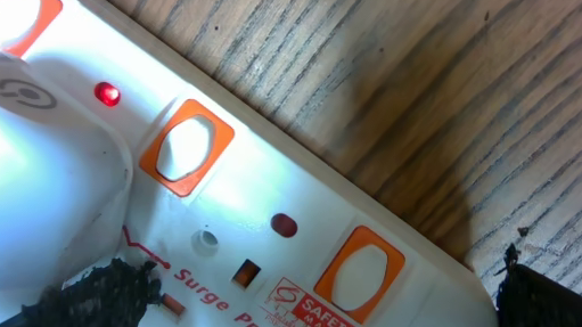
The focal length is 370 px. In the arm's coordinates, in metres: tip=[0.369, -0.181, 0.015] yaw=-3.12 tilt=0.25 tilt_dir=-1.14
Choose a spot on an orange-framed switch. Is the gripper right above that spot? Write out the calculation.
Orange-framed switch: pixel (354, 277)
Going straight down, the gripper lands at: (323, 285)
Error right in the image: about 0.008 m
Error up in the image: about 0.003 m
Image right, in the arm's axes = (cos(yaw), sin(yaw)) = (cos(-3.12), sin(-3.12)) = (-1.000, -0.022)
Image up, in the arm's axes = (-sin(yaw), cos(yaw)) = (0.022, -1.000)
Move = error right * image right + error up * image up = 0.008 * (-1.000, -0.022) + 0.003 * (0.022, -1.000) = (-0.008, -0.003) m
Goal = tip + move = (0.369, -0.181) + (-0.008, -0.003) = (0.361, -0.184) m
Length of the move = sqrt((-0.008)^2 + (-0.003)^2) = 0.009 m
Lined up (within 0.02 m)? 0.009 < 0.02, so yes
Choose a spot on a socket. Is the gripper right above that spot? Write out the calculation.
Socket: pixel (303, 230)
Going straight down, the gripper lands at: (323, 285)
Error right in the image: about -0.006 m
Error up in the image: about 0.014 m
Image right, in the arm's axes = (cos(yaw), sin(yaw)) = (cos(-3.12), sin(-3.12)) = (-1.000, -0.022)
Image up, in the arm's axes = (-sin(yaw), cos(yaw)) = (0.022, -1.000)
Move = error right * image right + error up * image up = -0.006 * (-1.000, -0.022) + 0.014 * (0.022, -1.000) = (0.006, -0.014) m
Goal = tip + move = (0.369, -0.181) + (0.006, -0.014) = (0.375, -0.195) m
Length of the move = sqrt(0.006^2 + (-0.014)^2) = 0.015 m
Lined up (within 0.02 m)? 0.015 < 0.02, so yes
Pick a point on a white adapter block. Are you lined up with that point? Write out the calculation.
White adapter block: pixel (31, 174)
Going straight down, the gripper lands at: (323, 285)
Error right in the image: about -0.048 m
Error up in the image: about 0.036 m
Image right, in the arm's axes = (cos(yaw), sin(yaw)) = (cos(-3.12), sin(-3.12)) = (-1.000, -0.022)
Image up, in the arm's axes = (-sin(yaw), cos(yaw)) = (0.022, -1.000)
Move = error right * image right + error up * image up = -0.048 * (-1.000, -0.022) + 0.036 * (0.022, -1.000) = (0.049, -0.035) m
Goal = tip + move = (0.369, -0.181) + (0.049, -0.035) = (0.418, -0.216) m
Length of the move = sqrt(0.049^2 + (-0.035)^2) = 0.060 m
Lined up (within 0.02 m)? 0.060 >= 0.02, so no
